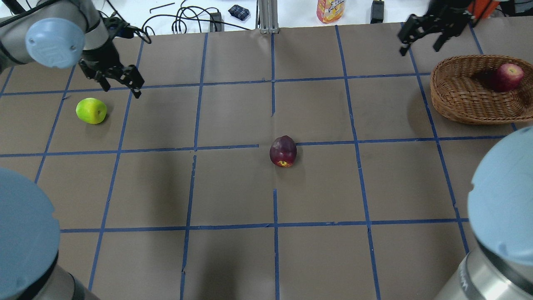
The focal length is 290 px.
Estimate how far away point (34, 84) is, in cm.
103.9
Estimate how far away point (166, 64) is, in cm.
104.1
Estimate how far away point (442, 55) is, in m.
0.986
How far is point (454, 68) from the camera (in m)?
0.915
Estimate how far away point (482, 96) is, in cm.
89.5
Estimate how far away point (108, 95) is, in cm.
99.4
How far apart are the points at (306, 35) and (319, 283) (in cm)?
81.4
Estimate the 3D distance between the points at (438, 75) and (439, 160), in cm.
26.3
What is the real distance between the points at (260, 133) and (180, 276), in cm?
45.3
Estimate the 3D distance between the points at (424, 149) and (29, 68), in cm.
137.7
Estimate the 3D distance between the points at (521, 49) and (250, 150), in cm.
98.1
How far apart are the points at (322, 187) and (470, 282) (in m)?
0.505
